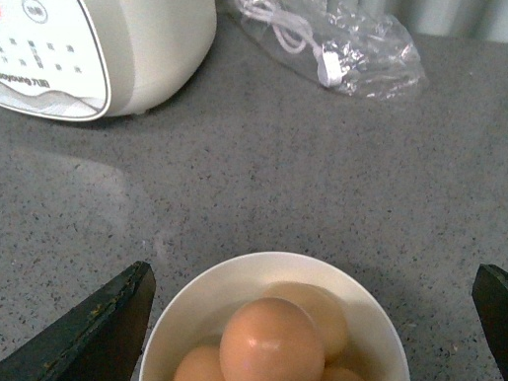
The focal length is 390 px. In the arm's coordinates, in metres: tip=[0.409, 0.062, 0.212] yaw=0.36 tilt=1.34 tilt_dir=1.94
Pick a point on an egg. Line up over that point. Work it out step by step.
Egg: at (271, 346)
Spot straight below the gripper: (298, 375)
Error right in the image ~ -0.010 m
Error up in the image ~ 0.007 m
Image right, in the arm's axes = (cos(yaw), sin(yaw)) = (cos(0.36), sin(0.36)) = (0.936, 0.352)
Image up, in the arm's axes = (-sin(yaw), cos(yaw)) = (-0.352, 0.936)
Move = error right * image right + error up * image up = -0.010 * (0.936, 0.352) + 0.007 * (-0.352, 0.936) = (-0.012, 0.003) m
New position = tip + move = (0.409, 0.062) + (-0.012, 0.003) = (0.397, 0.065) m
Distance to move = sqrt((-0.012)**2 + 0.003**2) = 0.012 m
Lined up before the move (within 0.02 m)? 0.012 < 0.02, so yes
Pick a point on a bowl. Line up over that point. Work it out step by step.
Bowl: at (197, 314)
Spot straight below the gripper: (298, 375)
Error right in the image ~ -0.049 m
Error up in the image ~ 0.043 m
Image right, in the arm's axes = (cos(yaw), sin(yaw)) = (cos(0.36), sin(0.36)) = (0.936, 0.352)
Image up, in the arm's axes = (-sin(yaw), cos(yaw)) = (-0.352, 0.936)
Move = error right * image right + error up * image up = -0.049 * (0.936, 0.352) + 0.043 * (-0.352, 0.936) = (-0.061, 0.023) m
New position = tip + move = (0.409, 0.062) + (-0.061, 0.023) = (0.348, 0.085) m
Distance to move = sqrt((-0.061)**2 + 0.023**2) = 0.065 m
Lined up before the move (within 0.02 m)? 0.065 >= 0.02, so no
